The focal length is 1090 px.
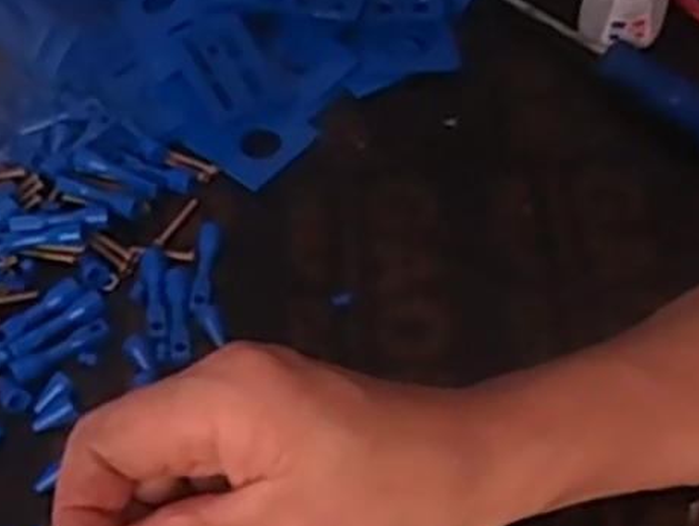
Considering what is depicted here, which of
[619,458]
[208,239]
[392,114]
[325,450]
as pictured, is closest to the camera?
[325,450]

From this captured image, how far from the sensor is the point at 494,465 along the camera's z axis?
29.4cm

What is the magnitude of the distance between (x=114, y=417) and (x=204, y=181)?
17.4 cm

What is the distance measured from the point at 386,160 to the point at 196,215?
80 millimetres

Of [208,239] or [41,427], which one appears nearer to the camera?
[41,427]

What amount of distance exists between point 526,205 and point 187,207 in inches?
5.25

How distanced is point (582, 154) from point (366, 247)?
0.096 m

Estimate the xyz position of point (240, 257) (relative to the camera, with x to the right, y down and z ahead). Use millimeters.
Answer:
(-41, -2, 417)

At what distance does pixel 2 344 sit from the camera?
1.298ft

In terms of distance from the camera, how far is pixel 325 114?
1.509 ft

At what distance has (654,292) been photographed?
408 millimetres

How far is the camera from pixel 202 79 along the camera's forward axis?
0.460m

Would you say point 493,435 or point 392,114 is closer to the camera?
point 493,435

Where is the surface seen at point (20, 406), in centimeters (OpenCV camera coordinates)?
(-11.5, 5.0, 38.1)

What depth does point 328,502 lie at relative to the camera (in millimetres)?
277

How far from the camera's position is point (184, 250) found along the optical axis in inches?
16.54

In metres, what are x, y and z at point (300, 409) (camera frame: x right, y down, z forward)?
(-0.013, 0.037, 0.279)

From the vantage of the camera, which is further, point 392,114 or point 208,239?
point 392,114

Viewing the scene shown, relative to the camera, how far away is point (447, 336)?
398 mm

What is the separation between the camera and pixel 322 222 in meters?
0.431

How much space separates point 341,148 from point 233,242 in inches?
2.54

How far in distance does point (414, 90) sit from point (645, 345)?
0.587 ft

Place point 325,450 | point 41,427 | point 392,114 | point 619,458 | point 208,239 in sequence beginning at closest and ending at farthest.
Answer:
point 325,450 → point 619,458 → point 41,427 → point 208,239 → point 392,114
